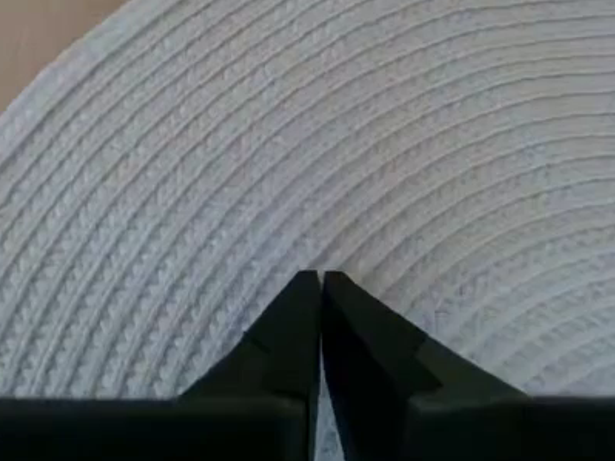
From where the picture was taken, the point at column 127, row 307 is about 10.0 cm away.
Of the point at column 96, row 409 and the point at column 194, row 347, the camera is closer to the point at column 96, row 409.
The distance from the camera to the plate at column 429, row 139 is 11.0 cm.
